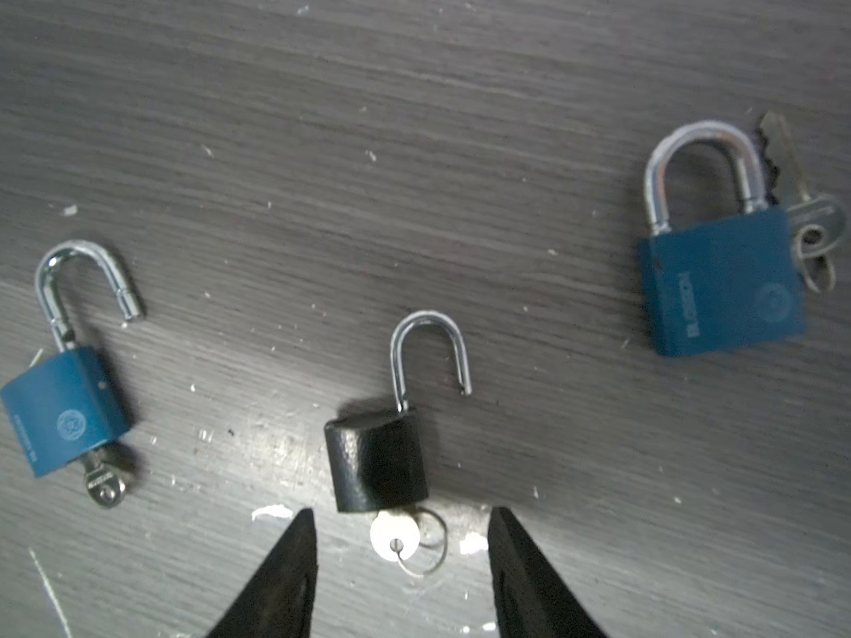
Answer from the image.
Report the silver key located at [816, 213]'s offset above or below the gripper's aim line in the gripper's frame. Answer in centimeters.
6.6 cm up
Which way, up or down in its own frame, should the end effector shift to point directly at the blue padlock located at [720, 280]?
up
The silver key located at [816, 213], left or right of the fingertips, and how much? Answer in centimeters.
12.8 cm right
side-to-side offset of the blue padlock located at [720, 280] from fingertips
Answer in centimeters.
9.2 cm right
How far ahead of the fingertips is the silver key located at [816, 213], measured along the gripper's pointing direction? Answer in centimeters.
5.0 cm
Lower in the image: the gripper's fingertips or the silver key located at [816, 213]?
the gripper's fingertips
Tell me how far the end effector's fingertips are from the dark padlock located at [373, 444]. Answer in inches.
1.1 in
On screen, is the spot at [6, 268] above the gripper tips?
yes
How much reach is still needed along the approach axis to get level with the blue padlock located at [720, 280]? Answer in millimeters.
34 mm
